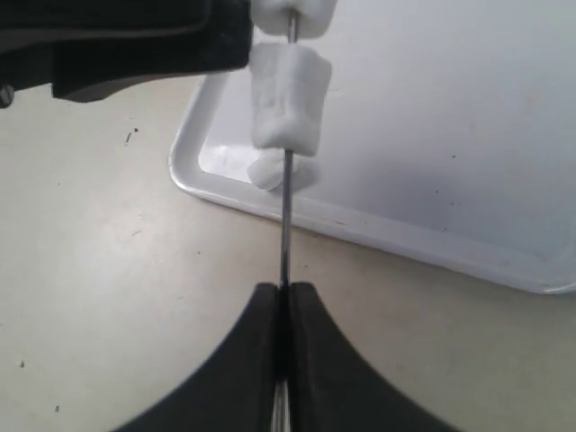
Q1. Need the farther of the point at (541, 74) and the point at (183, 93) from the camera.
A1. the point at (183, 93)

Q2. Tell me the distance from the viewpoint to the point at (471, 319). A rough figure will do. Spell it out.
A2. two hundred seventeen millimetres

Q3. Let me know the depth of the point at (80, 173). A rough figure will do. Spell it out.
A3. three hundred fifty millimetres

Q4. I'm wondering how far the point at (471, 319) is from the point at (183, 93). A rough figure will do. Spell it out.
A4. two hundred fifty millimetres

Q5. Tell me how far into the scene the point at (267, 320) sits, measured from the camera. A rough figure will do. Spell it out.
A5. ninety-four millimetres

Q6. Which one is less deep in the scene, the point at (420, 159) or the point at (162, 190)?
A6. the point at (420, 159)

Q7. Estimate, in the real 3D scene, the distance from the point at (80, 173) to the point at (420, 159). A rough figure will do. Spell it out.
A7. two hundred fifty-seven millimetres

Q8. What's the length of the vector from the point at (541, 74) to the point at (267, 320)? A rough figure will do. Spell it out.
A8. two hundred twenty-six millimetres

